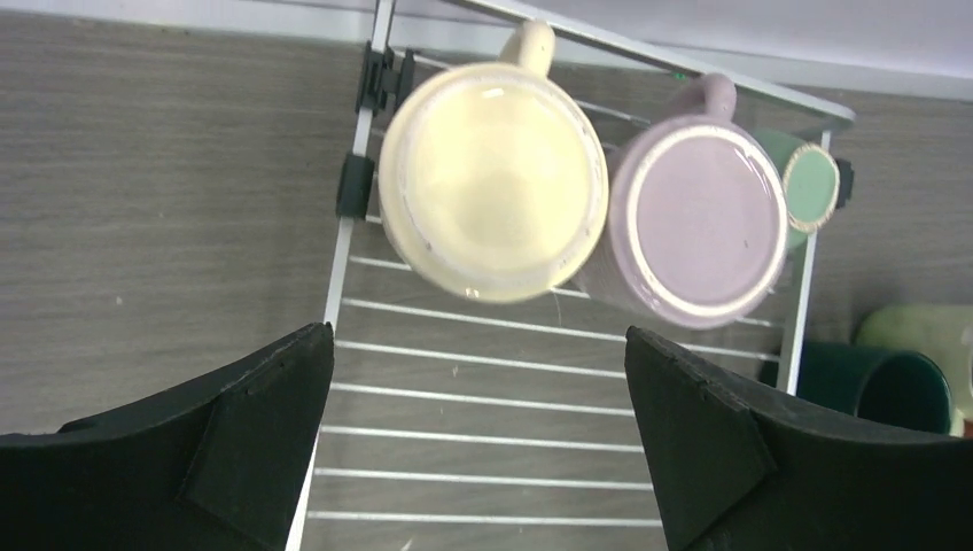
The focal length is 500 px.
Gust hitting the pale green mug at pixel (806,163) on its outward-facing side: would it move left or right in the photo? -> left
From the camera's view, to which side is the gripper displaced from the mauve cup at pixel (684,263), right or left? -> left
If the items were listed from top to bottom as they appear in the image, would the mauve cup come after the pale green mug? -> yes
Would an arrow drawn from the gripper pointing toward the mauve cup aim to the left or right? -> right
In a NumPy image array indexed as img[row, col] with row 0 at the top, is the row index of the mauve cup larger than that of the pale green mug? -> yes
